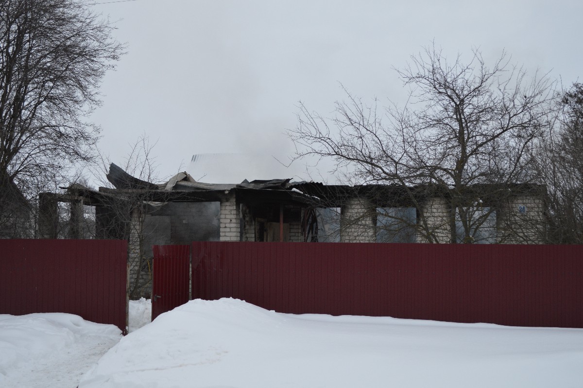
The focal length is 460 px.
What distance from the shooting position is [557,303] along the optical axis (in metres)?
9.05

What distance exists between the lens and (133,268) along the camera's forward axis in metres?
14.6

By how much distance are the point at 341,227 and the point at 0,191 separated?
331 inches

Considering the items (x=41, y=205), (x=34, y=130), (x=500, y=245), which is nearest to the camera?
(x=500, y=245)

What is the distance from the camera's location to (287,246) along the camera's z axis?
9.56 metres

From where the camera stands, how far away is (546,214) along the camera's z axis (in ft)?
39.8

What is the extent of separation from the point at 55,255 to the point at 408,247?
7.10 m

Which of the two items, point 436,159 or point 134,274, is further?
point 134,274

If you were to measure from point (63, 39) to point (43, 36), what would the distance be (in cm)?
52

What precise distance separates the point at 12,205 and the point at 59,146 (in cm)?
182

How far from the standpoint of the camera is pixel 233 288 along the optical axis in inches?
379

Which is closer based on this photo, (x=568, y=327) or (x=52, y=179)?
(x=568, y=327)

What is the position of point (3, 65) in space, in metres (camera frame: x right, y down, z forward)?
(-7.03, -3.14, 11.23)

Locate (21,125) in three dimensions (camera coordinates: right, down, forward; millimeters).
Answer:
(-6578, -1673, 11203)

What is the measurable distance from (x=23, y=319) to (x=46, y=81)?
5965 millimetres

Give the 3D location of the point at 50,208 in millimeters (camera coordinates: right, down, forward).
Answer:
(-7409, 441, 14172)

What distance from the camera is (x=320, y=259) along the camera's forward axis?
31.1 feet

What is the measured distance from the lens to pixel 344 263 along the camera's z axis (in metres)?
9.43

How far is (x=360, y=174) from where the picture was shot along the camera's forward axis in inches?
476

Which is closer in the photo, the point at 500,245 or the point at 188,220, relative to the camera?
the point at 500,245

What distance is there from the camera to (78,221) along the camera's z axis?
14.6 metres

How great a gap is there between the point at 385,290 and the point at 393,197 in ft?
13.1

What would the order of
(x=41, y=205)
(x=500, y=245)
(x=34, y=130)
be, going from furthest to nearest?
(x=41, y=205) > (x=34, y=130) > (x=500, y=245)
